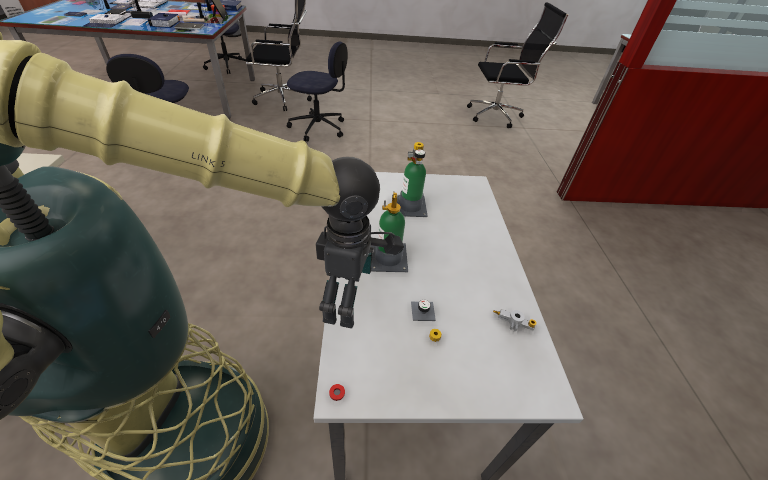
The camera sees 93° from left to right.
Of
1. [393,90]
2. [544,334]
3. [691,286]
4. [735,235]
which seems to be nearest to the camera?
[544,334]

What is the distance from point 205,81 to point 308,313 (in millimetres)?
3536

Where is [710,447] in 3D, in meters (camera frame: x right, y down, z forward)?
(1.435, 0.912, 1.602)

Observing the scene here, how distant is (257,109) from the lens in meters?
3.747

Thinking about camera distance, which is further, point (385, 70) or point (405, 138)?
point (385, 70)

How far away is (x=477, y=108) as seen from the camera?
13.492ft

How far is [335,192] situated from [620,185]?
3.041 meters

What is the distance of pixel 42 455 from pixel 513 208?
9.526 feet

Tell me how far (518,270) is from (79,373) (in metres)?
1.244

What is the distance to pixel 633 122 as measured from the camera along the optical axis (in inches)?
96.71

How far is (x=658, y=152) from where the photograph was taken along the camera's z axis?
261.9 centimetres

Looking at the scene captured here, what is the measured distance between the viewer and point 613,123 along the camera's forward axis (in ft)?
8.065

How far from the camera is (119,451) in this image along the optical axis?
3.923 ft

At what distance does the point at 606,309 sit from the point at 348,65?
426.9cm

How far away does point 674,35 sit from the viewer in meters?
2.176

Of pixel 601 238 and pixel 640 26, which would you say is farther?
pixel 601 238

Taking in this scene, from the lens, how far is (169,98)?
2775mm

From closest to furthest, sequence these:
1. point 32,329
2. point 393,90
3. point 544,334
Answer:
point 32,329, point 544,334, point 393,90

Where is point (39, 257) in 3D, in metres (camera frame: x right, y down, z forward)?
(-0.562, 0.029, 0.594)

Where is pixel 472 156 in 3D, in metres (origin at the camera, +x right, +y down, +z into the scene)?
(0.807, -0.761, 3.322)

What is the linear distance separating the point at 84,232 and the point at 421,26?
6.179 meters

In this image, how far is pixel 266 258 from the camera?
225.2 centimetres

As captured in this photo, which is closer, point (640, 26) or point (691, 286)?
point (640, 26)
